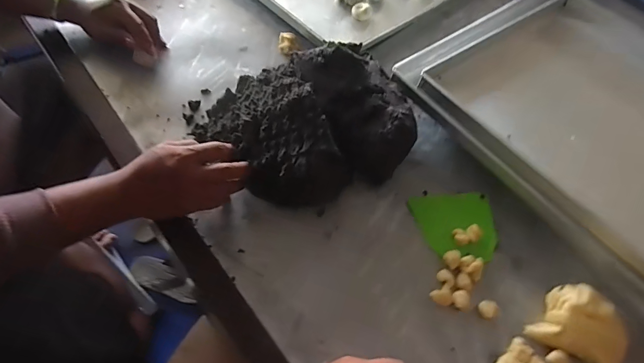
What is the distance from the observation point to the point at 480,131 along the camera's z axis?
55.3 centimetres

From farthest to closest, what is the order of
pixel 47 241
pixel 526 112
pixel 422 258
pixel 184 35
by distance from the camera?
pixel 526 112 → pixel 184 35 → pixel 422 258 → pixel 47 241

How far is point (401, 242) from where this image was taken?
1.755 feet

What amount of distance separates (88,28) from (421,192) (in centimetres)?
58.2

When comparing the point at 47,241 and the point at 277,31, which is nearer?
the point at 47,241

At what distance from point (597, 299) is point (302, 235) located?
371mm

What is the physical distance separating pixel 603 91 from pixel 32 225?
39.55 inches

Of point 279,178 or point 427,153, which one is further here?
point 427,153

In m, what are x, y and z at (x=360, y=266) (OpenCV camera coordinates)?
(0.051, 0.114, 0.522)

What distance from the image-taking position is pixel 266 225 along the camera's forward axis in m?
0.52

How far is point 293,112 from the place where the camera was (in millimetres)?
495

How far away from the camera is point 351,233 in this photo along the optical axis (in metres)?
0.54

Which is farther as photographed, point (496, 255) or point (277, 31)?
point (277, 31)

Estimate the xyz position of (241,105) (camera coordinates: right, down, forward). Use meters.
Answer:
(-0.117, -0.110, 0.566)

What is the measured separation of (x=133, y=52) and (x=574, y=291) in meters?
0.72

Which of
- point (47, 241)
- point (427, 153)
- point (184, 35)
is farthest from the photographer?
point (184, 35)

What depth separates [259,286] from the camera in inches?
18.97

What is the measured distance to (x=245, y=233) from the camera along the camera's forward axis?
0.51 metres

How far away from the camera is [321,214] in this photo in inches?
21.25

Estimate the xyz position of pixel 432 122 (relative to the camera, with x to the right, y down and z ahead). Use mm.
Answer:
(185, -98, 649)

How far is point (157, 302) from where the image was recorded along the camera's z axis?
3.515 ft

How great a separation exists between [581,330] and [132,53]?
0.74m

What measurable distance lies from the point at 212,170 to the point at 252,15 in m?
0.40
